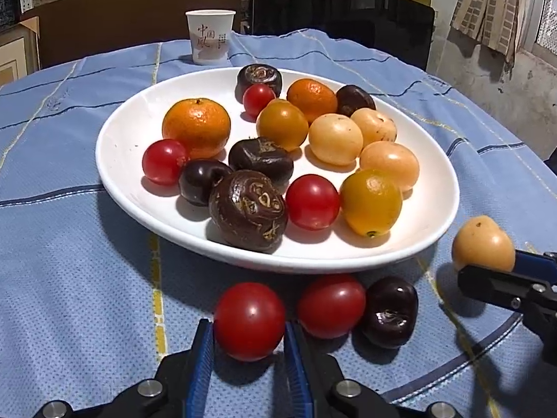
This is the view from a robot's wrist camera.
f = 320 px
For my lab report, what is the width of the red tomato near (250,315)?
27 mm
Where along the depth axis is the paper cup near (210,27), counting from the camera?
361 mm
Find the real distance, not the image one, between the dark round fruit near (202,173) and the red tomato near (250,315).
84 mm
